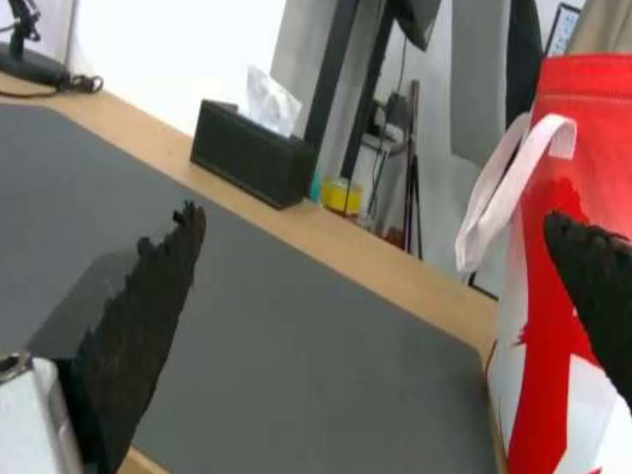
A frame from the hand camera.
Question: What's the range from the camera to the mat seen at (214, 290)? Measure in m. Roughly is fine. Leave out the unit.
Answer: 0.48

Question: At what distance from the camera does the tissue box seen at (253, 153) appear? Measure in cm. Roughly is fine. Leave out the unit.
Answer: 77

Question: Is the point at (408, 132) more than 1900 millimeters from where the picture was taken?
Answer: yep

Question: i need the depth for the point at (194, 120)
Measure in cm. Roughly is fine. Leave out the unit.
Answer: 100

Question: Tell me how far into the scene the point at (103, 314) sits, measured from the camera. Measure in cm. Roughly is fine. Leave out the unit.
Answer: 8

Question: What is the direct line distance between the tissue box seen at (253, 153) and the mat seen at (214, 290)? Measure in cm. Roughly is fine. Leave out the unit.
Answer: 33

